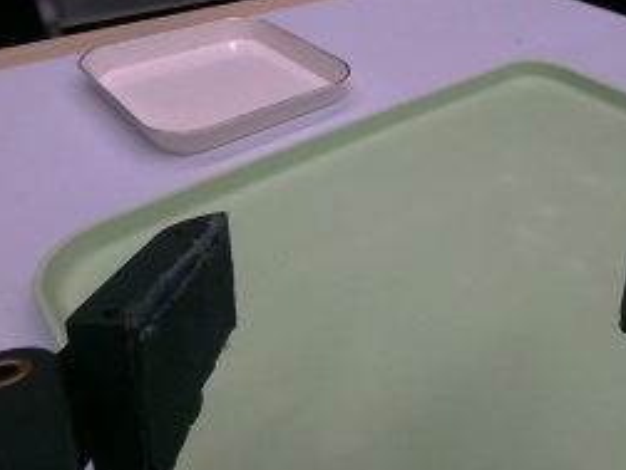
### I need the actual distance from the spot at [329, 167] to the green tray located at [503, 274], not the on-screen one. Reply in plain English.
The vector from the spot at [329, 167] to the green tray located at [503, 274] has a length of 120 millimetres.

### Identify whichever of the spot at [522, 409] and the spot at [90, 68] lies farther from the camera. Reply in plain English.
Given the spot at [522, 409] and the spot at [90, 68], the farther one from the lens is the spot at [90, 68].

### Can you estimate how far the white dish located at [217, 83] is from the spot at [413, 272]? Reply in plain English.
The segment joining the spot at [413, 272] and the white dish located at [217, 83] has a length of 234 millimetres.

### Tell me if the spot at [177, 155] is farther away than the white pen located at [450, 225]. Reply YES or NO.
I don't see the white pen anywhere in the frame.

